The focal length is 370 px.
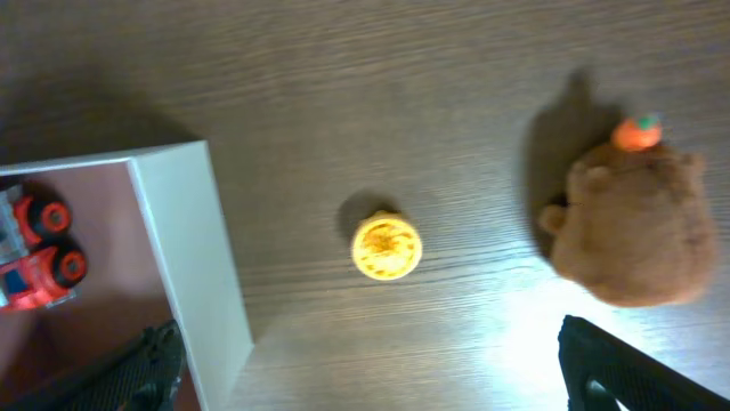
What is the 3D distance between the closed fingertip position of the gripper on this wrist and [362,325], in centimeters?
24.8

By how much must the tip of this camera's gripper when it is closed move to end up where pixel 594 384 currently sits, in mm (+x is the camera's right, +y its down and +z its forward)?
(51, 5, -14)

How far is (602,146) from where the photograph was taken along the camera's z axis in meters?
0.264

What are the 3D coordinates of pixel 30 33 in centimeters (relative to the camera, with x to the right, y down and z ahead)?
(-24.7, -12.7, 27.4)

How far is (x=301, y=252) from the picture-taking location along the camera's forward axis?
31.4cm

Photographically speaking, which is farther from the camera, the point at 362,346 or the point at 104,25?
the point at 362,346

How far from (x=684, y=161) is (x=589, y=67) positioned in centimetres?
9.1

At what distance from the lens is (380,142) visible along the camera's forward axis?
0.289 metres

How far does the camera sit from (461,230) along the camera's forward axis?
12.02 inches

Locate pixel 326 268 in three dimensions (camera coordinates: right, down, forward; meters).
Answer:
(-0.030, 0.055, 0.317)

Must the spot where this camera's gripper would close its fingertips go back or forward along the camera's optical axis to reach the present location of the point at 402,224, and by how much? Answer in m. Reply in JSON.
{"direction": "forward", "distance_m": 0.186}

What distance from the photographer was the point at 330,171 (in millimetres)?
295

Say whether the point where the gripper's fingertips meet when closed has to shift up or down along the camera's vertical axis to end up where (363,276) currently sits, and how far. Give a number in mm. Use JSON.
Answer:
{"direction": "down", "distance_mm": 28}

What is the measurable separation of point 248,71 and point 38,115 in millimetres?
173

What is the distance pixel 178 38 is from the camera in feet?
0.893

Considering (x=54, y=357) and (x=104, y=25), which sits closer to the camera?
(x=104, y=25)

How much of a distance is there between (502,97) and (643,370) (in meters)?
0.244

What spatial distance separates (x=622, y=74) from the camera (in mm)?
271

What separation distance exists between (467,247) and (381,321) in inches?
3.95

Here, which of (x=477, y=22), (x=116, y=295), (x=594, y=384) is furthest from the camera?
(x=116, y=295)

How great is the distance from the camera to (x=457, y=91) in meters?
0.278

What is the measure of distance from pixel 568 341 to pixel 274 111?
25.0cm

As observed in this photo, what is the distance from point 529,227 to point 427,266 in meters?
0.090

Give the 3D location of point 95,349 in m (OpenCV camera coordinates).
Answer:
(-0.249, 0.136, 0.343)

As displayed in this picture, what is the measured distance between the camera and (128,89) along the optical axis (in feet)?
0.927

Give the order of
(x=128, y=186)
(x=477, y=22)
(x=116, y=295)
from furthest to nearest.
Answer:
(x=116, y=295) > (x=128, y=186) > (x=477, y=22)

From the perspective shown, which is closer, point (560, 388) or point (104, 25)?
point (104, 25)
